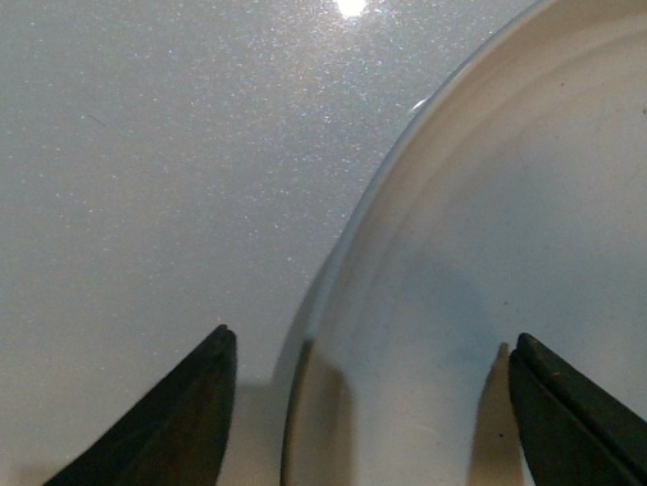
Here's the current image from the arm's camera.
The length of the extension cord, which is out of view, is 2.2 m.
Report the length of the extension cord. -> The extension cord is 2.2 m long.
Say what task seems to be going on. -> Possibly reaching for a dish
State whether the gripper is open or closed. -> The gripper is open.
Could you tell me how far apart the spot at (x=100, y=54) and the spot at (x=132, y=481) really are? (Unit: centimeters) Just the number. -> 8.3
How far is the plate at (x=529, y=184) located from the spot at (x=458, y=160)? (Unit: centimeters) Just the number. -> 1.6
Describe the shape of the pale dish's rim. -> Curved, like part of a circle
